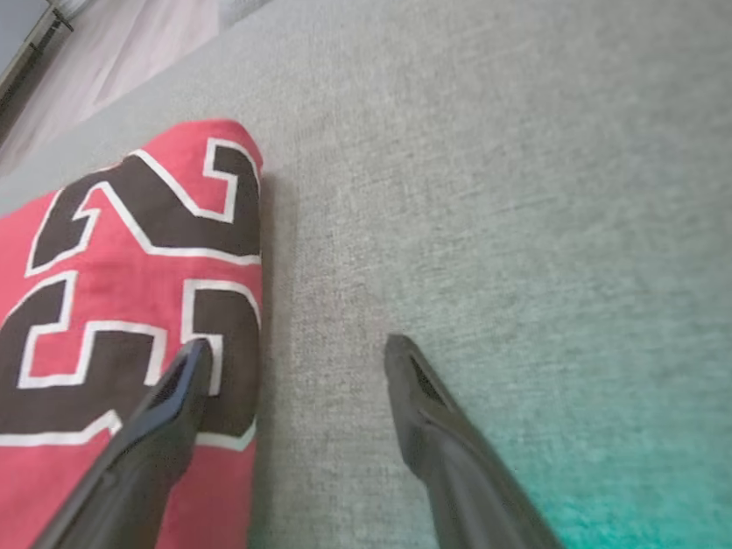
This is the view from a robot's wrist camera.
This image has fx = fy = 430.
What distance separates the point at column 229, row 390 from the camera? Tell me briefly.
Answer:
Somewhere near 3.6 inches.
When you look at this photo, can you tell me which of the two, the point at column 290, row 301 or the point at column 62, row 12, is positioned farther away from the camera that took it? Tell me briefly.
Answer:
That would be the point at column 62, row 12.
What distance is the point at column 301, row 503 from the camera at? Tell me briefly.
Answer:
3.5 inches.
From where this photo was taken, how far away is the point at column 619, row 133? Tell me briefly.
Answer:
About 4.3 inches.
